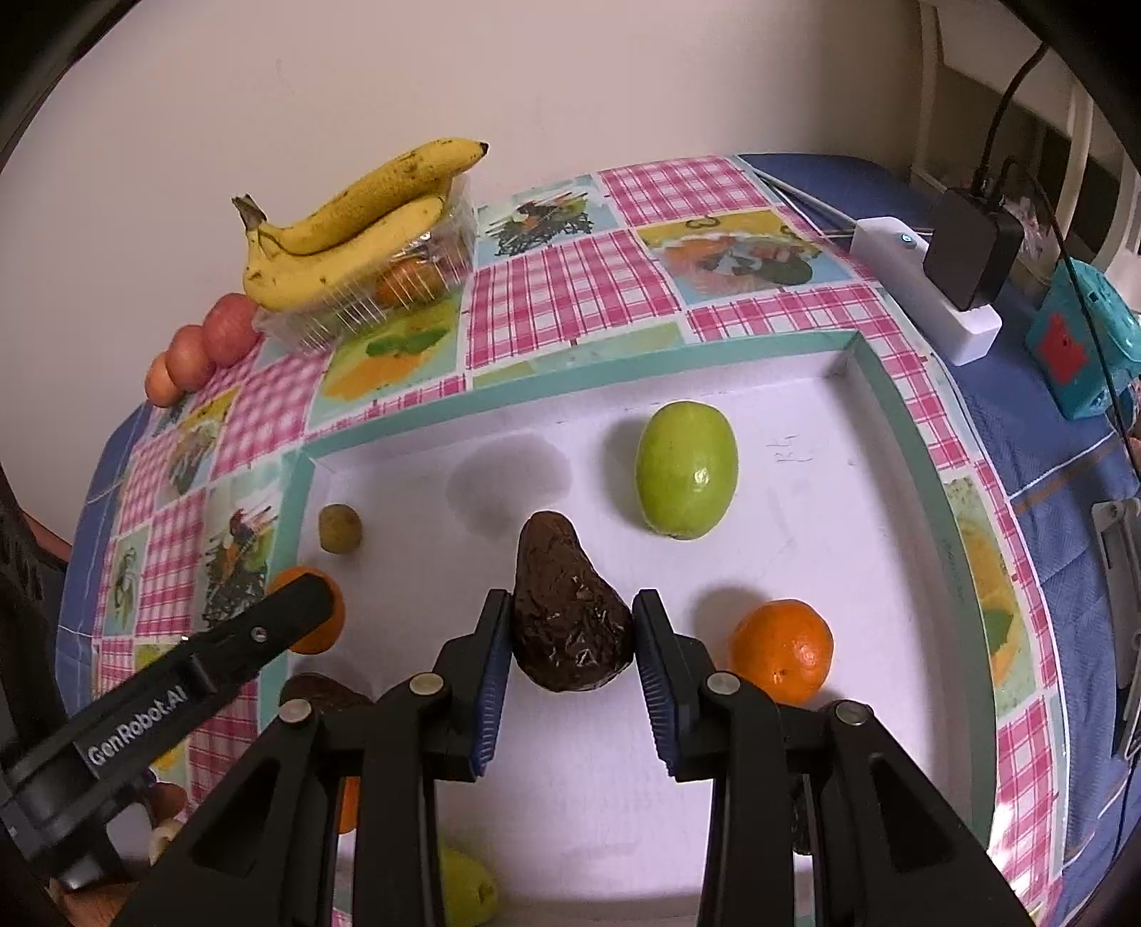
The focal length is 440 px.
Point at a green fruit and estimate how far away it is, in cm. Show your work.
Location: (687, 468)
Opposite edges: (687, 400), (687, 540)
Size in the image = 540 - 400 = 140 px
Physical size ~ 4.9 cm
Depth = focal length * physical size / size in the image = 440 * 4.9 / 140 = 15.4 cm
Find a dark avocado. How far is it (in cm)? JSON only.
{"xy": [571, 617], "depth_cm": 10.1}
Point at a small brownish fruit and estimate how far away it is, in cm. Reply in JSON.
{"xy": [339, 528], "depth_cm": 18.6}
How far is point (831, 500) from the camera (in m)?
0.156
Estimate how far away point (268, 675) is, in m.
0.155
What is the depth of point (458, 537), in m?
0.189
